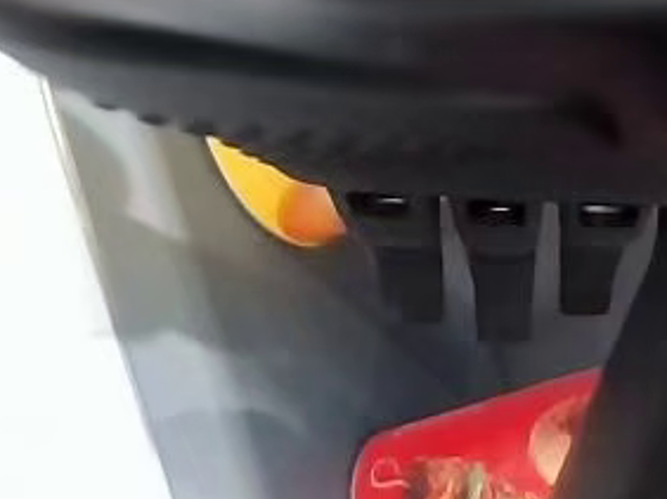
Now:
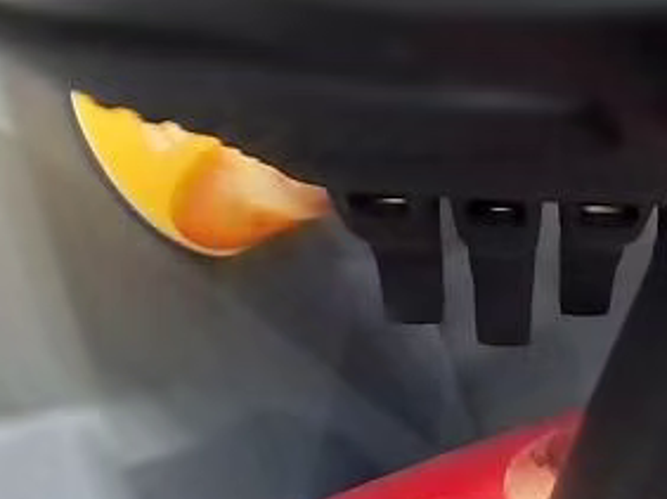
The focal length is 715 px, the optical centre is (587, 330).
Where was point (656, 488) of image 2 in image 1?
on the gripper
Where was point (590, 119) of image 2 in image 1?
on the gripper
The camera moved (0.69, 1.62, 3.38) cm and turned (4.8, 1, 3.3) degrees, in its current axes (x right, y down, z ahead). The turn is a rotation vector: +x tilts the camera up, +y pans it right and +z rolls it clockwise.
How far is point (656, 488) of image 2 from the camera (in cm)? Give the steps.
Match in image 1: it moves with the camera, so can't triangulate
Depth by eye ≈ 6.8 cm
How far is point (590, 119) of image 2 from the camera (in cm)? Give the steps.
Match in image 1: it moves with the camera, so can't triangulate
Depth by eye ≈ 6.0 cm
